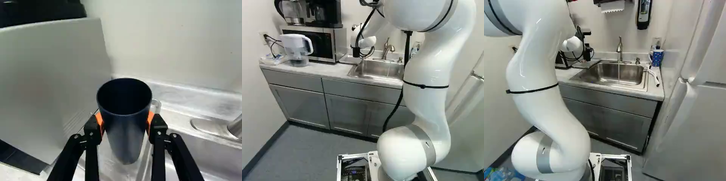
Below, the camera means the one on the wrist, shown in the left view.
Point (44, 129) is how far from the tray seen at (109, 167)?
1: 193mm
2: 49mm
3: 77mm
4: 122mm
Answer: 1
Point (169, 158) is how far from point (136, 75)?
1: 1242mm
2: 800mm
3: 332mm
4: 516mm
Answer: 3
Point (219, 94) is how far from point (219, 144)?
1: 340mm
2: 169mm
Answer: 2
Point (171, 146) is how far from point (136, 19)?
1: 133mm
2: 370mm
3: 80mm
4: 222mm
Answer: 2
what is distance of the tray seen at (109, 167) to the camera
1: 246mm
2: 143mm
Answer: 1
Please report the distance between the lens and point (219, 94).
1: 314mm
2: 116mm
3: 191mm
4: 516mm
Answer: 1
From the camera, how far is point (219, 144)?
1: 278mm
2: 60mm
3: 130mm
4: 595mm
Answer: 1
